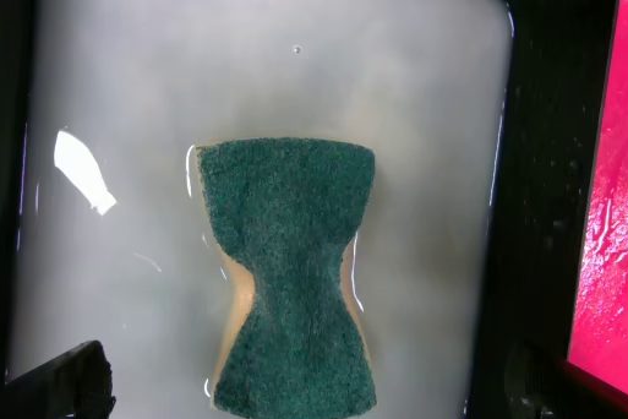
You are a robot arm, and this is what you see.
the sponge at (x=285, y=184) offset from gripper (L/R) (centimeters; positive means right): -0.6
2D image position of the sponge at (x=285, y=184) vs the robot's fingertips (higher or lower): higher
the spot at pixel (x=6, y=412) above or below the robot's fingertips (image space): below
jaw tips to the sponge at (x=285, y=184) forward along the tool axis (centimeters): 3.9
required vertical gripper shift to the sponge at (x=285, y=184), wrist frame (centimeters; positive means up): +3.1
